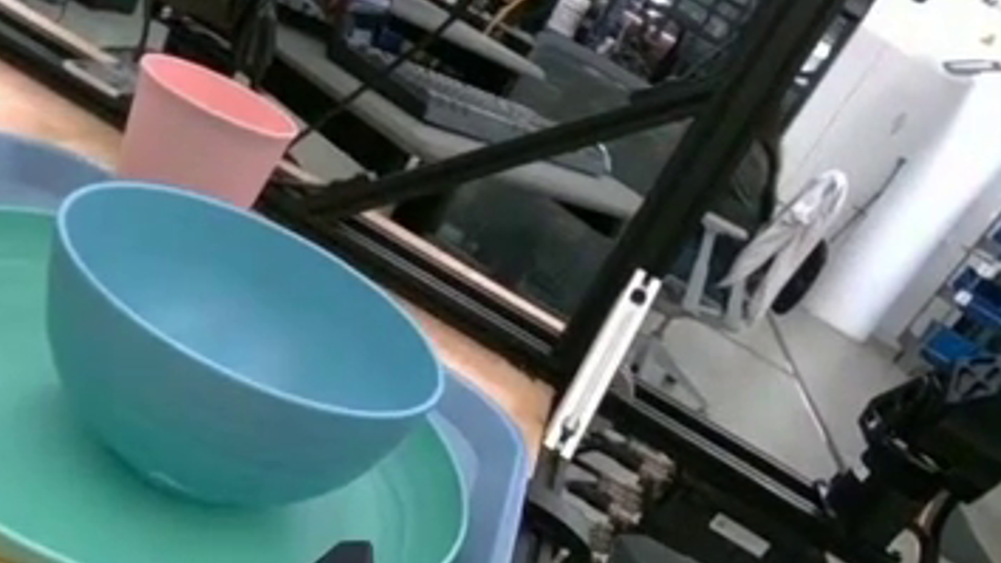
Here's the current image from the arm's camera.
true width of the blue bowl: 12 cm
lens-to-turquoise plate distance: 30 cm
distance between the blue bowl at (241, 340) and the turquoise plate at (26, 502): 12 cm
